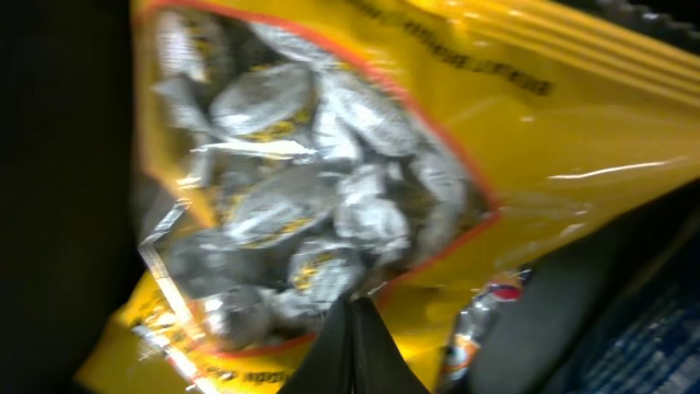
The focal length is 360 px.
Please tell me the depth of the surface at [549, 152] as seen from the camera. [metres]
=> I'd estimate 0.071 metres.
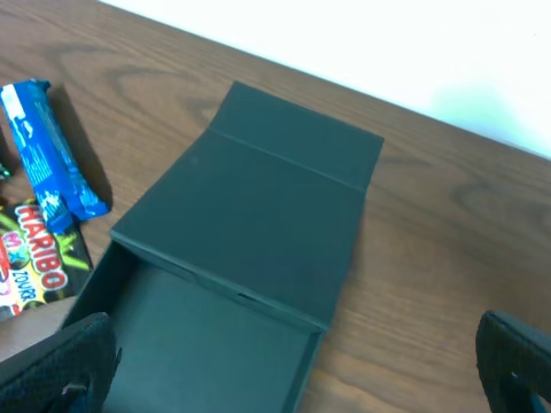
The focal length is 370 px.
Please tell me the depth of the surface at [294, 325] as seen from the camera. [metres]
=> I'd estimate 0.347 metres.
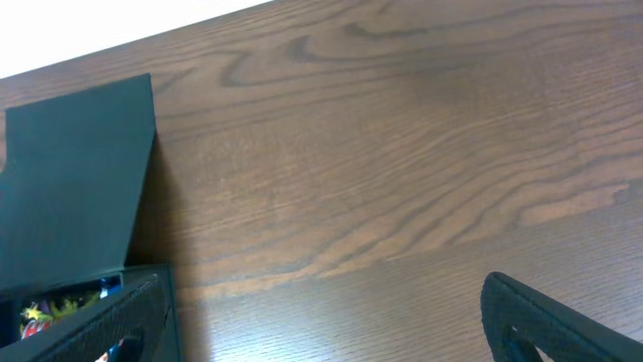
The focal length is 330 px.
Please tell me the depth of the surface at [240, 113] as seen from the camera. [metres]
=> I'd estimate 0.399 metres.
